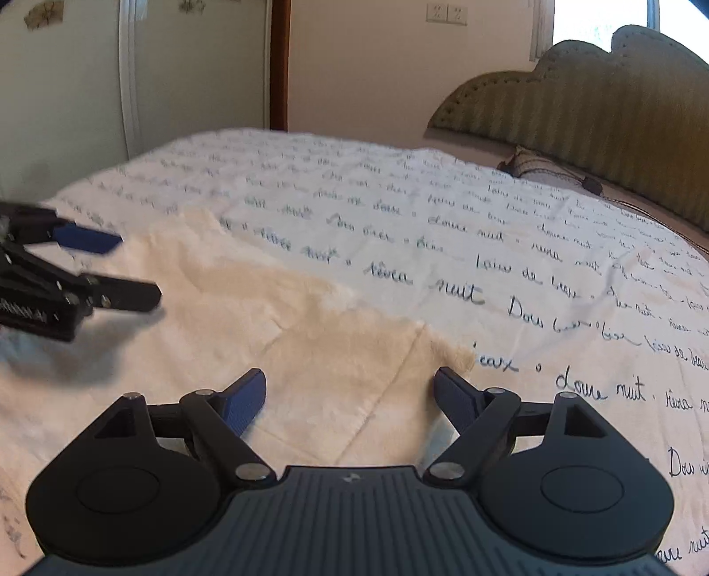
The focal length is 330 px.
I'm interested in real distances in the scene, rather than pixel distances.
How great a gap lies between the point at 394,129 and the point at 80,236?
1.42m

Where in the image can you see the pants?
(275, 319)

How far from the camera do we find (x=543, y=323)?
24.7 cm

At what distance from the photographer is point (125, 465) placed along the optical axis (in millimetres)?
48

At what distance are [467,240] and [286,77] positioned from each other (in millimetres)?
1522

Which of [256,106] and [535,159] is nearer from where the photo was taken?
[535,159]

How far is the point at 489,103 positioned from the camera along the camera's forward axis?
1081 mm

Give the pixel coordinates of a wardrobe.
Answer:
(66, 89)

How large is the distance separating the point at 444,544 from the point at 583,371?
0.23m

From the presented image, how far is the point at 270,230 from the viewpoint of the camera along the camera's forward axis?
347mm

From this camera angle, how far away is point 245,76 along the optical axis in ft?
3.94

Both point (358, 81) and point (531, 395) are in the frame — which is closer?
point (531, 395)

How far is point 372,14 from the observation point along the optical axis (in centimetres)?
105.9

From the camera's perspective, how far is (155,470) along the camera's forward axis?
0.05 metres

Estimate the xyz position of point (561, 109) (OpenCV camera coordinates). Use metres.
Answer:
(0.821, -0.746, 0.956)

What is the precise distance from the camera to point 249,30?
1.07 meters

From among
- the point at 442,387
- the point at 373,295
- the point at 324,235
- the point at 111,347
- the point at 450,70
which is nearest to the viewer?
the point at 442,387

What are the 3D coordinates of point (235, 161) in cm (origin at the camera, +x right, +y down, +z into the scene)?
(-21.4, -25.0, 54.4)

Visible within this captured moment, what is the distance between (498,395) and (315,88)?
166.1 centimetres
